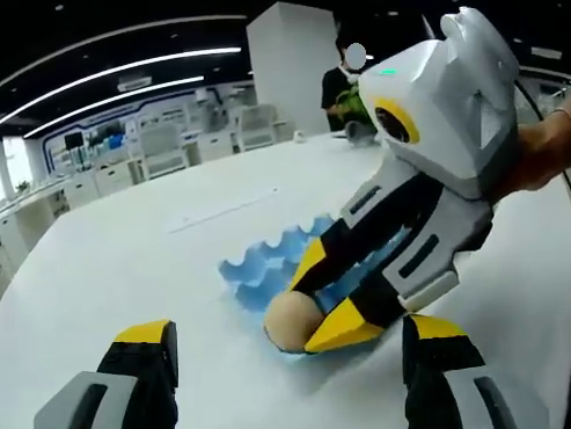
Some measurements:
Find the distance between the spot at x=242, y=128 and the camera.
approx. 2611 millimeters

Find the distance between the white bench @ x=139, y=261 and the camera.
approx. 326 millimeters

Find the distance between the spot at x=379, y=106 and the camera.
approx. 99 millimeters

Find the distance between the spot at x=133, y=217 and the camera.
approx. 513 millimeters

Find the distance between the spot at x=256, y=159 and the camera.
approx. 896 millimeters

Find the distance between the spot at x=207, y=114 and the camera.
approx. 3050 millimeters

